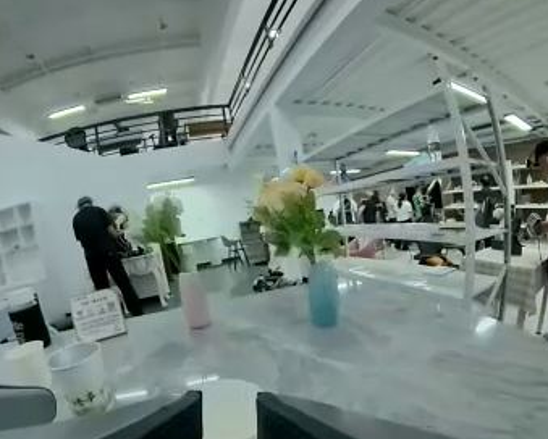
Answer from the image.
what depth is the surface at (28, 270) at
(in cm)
I'd say 227cm.
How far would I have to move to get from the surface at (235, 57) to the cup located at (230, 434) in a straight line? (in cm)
That's roughly 606cm.
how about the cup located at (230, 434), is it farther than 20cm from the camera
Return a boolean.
false
